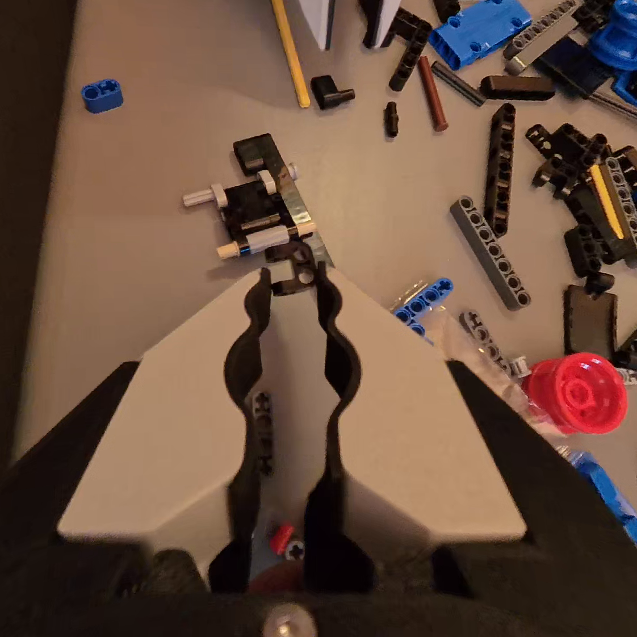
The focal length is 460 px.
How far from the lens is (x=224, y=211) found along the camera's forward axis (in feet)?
0.581

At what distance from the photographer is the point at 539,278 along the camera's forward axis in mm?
213

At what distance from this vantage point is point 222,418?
0.080 metres

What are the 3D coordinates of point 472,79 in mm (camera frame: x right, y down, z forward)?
(76, -120, 234)

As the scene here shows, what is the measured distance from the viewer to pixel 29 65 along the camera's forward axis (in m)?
0.161

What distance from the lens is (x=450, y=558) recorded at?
0.207 feet

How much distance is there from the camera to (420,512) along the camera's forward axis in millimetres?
67

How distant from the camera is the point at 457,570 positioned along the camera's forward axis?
0.203ft

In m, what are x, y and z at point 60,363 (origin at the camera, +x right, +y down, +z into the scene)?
(-0.092, 0.016, 0.156)

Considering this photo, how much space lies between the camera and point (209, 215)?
183 mm

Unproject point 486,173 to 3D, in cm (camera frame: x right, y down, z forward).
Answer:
(7.8, -6.9, 22.1)

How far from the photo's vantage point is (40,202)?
6.19 inches
